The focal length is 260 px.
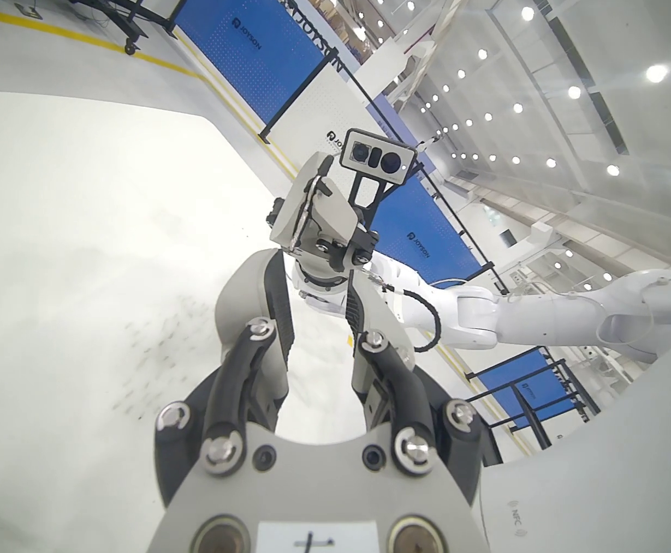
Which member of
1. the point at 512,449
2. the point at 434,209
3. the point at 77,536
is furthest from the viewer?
the point at 512,449

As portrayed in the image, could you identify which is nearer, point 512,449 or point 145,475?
point 145,475

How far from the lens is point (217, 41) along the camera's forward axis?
2.599 m

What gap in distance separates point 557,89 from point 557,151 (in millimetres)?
1213

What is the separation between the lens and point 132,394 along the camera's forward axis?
0.682 feet

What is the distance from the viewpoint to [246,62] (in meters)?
2.670

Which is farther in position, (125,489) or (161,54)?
(161,54)

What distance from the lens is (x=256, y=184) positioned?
0.637 m

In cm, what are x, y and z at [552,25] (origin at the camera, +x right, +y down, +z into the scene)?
(319.1, -368.1, 347.4)

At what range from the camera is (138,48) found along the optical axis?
1.821 meters

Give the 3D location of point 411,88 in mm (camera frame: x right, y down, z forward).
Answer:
(1741, -4324, 5915)

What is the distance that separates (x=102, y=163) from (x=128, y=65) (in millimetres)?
2225

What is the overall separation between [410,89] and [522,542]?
748.3 cm

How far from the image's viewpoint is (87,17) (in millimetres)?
1531

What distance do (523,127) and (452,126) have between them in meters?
1.526

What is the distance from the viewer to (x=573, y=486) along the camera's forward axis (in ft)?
0.893

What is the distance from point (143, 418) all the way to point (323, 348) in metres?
0.314

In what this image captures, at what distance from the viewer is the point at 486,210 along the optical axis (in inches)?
227.37

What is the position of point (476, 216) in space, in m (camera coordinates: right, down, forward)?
(3.137, -1.337, 5.839)

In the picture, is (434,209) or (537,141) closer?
(434,209)

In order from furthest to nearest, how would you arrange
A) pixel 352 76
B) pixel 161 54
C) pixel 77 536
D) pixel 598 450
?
pixel 352 76 → pixel 161 54 → pixel 598 450 → pixel 77 536

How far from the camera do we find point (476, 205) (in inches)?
229.51

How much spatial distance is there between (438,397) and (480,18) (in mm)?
6740
